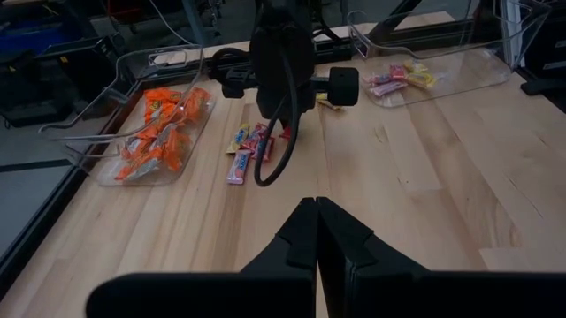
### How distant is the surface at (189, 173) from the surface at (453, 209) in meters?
About 0.350 meters apart.

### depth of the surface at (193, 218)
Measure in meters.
Close to 0.367 meters.

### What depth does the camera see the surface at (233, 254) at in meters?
0.321 meters, roughly.

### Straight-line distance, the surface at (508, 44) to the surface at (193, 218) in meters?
approx 0.592 meters

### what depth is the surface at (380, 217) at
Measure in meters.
Looks like 0.326 meters.

